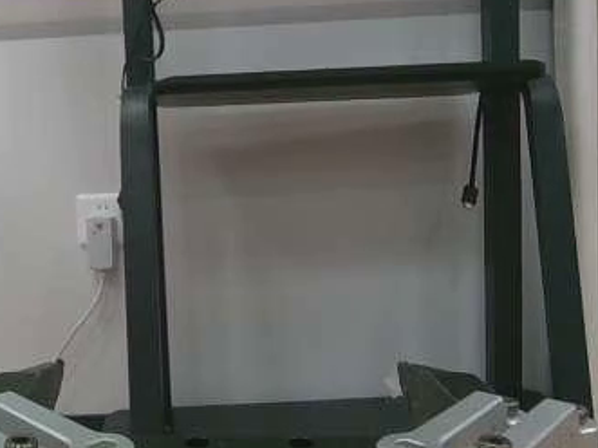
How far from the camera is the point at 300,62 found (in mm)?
1133

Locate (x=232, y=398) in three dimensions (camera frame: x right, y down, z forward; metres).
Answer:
(-0.113, 0.291, 1.183)

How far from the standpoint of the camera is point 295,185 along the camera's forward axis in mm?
1159

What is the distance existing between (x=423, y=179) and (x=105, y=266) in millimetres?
531

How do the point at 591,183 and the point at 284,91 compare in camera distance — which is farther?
the point at 591,183

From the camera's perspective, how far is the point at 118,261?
1138 mm

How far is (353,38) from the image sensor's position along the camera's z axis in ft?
3.751

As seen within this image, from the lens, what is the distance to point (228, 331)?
46.22 inches

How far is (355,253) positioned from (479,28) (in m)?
0.409

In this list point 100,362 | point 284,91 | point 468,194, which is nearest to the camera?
point 284,91

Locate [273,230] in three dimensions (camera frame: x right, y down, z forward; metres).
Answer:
(-0.044, 0.010, 1.164)

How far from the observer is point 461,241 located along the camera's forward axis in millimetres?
1199

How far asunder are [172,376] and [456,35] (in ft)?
2.361

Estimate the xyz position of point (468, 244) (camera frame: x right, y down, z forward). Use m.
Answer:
(0.271, 0.033, 1.202)

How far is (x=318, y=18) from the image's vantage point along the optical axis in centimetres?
113.4

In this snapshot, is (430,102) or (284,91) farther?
(430,102)

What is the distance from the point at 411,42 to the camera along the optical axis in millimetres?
1154

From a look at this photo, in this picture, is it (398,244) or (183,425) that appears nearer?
(183,425)

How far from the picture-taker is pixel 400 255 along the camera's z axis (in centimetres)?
119.2

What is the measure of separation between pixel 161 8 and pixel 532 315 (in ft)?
2.467

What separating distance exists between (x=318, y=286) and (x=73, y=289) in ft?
1.336

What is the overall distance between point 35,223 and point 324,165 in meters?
0.483

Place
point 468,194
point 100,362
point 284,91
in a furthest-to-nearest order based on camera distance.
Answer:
point 100,362, point 468,194, point 284,91
